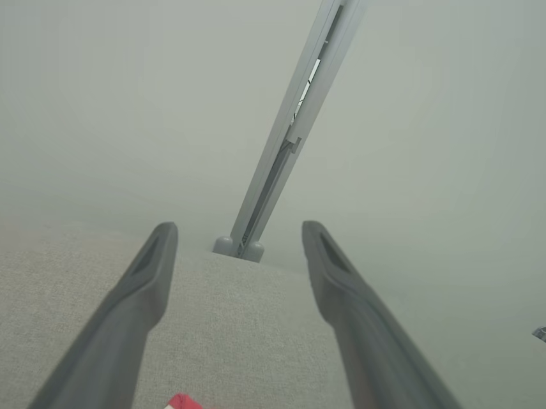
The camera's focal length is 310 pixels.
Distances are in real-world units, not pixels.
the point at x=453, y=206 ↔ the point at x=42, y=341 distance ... 83.0 cm.
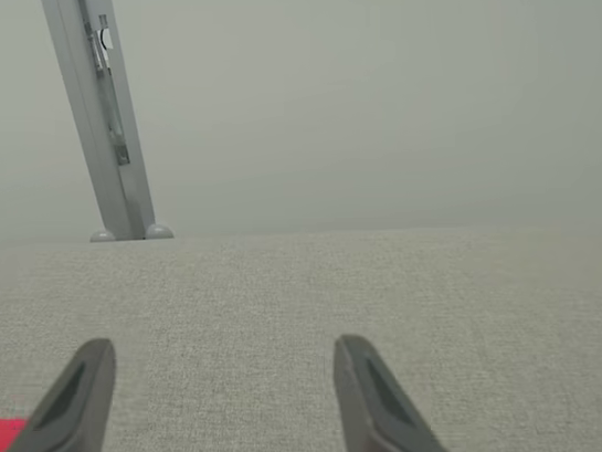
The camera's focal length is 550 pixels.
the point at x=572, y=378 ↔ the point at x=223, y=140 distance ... 51.8 cm.
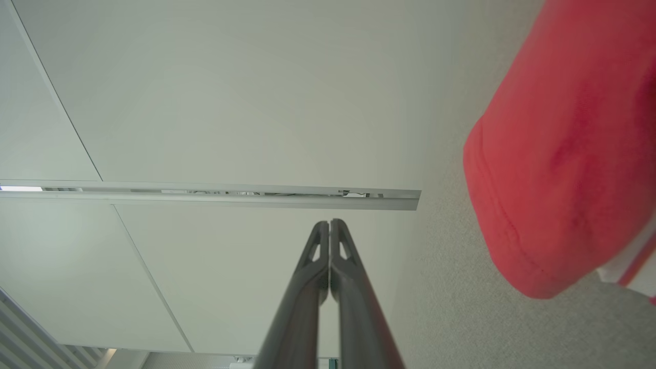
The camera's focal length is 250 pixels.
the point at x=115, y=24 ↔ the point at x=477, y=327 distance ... 90.0 cm.
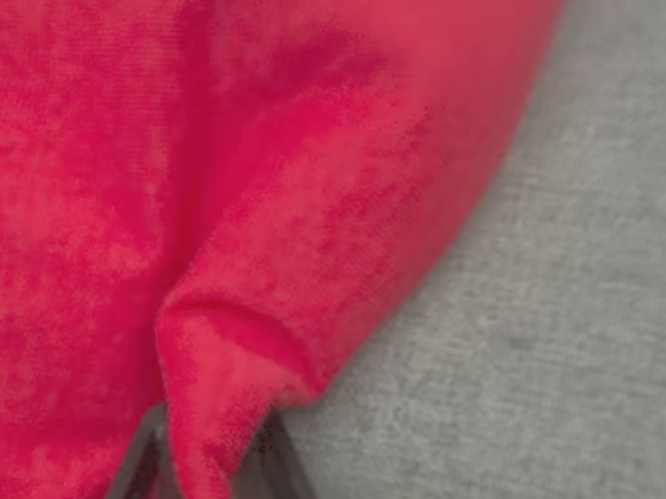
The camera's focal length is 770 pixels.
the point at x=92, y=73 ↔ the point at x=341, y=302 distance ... 4.7 cm.
